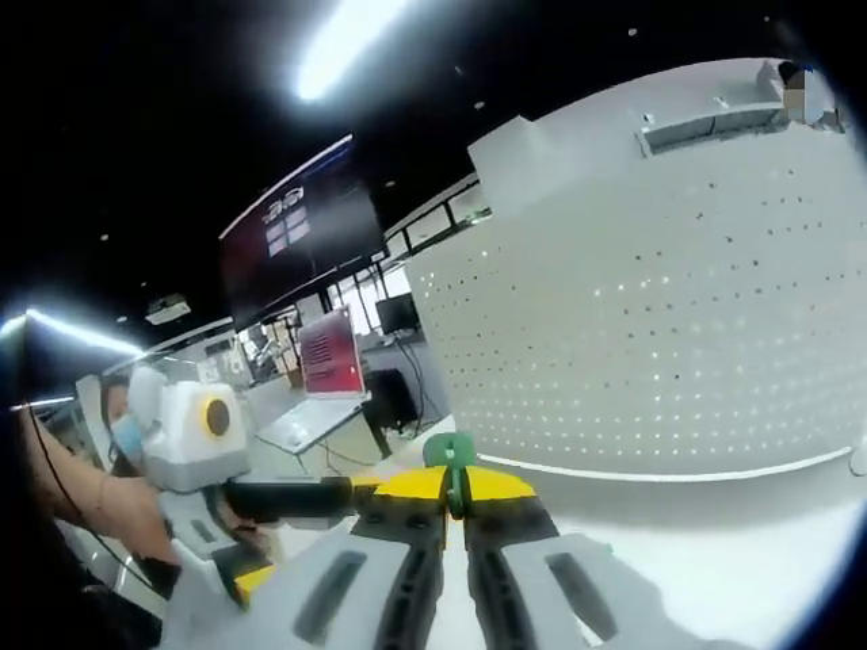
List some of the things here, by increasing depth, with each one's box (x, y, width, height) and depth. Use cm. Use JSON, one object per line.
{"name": "large black television", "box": [221, 135, 165, 194], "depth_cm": 62.0}
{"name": "black office chair", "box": [364, 368, 55, 64], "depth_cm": 256.3}
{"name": "black computer monitor", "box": [377, 292, 43, 42], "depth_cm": 284.6}

